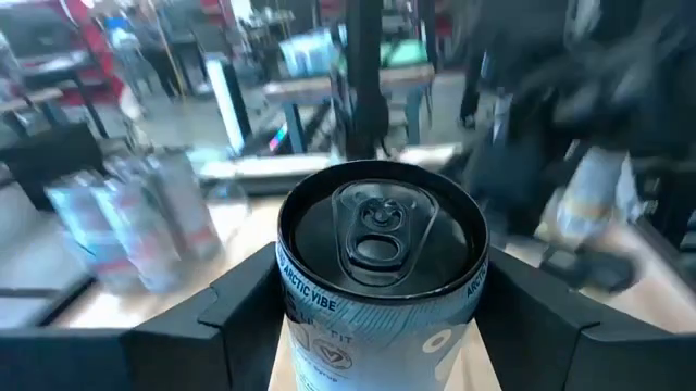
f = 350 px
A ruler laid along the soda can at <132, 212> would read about 0.159 m.
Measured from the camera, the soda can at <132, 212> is 0.413 m away.
